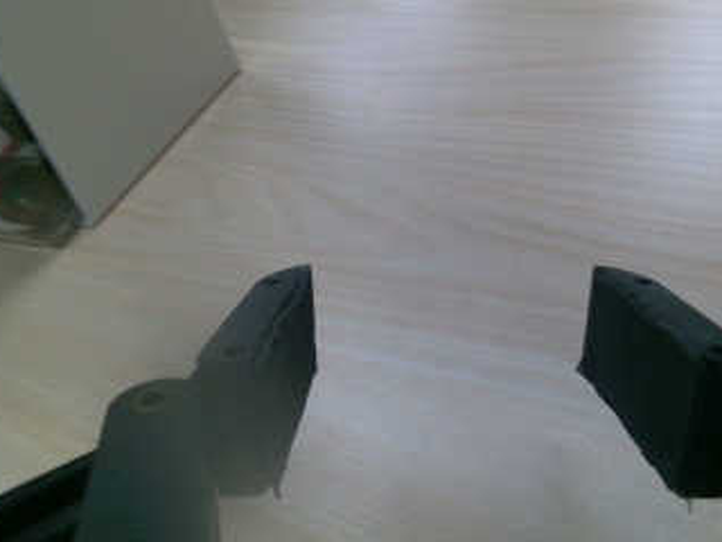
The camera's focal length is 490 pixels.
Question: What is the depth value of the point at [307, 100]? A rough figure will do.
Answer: Approximately 10 inches.

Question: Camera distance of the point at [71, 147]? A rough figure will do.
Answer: Roughly 9 inches.

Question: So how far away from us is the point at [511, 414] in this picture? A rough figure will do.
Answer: It's roughly 6 inches from the lens.

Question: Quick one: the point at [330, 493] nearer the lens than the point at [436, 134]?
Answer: Yes.

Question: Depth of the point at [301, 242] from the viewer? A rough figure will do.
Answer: 8 inches from the camera.

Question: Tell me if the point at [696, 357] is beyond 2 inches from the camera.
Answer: Yes.

